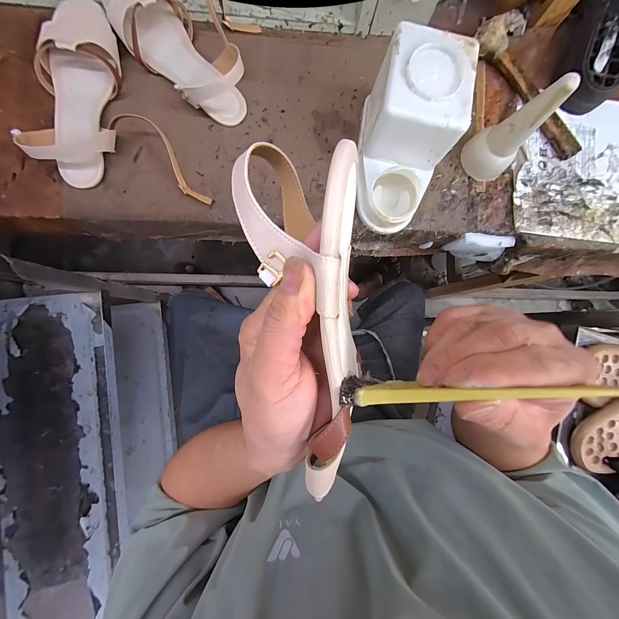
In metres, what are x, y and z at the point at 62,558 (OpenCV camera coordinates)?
(-0.515, 0.519, 0.553)

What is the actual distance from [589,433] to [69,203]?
75.9cm

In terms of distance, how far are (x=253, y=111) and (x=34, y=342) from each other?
2.139 feet

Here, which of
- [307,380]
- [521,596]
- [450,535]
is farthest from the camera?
[450,535]

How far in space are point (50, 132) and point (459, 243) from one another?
60.4 cm

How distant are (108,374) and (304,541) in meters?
0.571

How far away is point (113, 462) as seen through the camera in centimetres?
57.0

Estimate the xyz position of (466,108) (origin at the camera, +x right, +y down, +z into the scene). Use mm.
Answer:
(173, -222, 293)

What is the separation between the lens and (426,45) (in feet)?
0.965

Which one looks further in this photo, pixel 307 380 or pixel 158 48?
pixel 158 48

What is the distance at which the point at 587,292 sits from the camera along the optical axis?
102.7 centimetres

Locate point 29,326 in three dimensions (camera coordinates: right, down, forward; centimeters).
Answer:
(-60.0, 3.6, 56.9)

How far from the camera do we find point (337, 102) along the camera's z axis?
40.5 cm

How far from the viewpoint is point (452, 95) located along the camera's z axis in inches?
11.55

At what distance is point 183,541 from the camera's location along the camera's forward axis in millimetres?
218

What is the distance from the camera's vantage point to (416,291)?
0.611m

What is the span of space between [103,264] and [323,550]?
1210mm

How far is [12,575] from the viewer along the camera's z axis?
54.1 centimetres

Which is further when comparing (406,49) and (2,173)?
(2,173)

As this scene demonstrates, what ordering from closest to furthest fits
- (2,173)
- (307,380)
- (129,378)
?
(307,380), (2,173), (129,378)

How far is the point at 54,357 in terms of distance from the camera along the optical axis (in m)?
0.570

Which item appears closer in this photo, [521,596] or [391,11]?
[521,596]

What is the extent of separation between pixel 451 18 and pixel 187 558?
777 mm
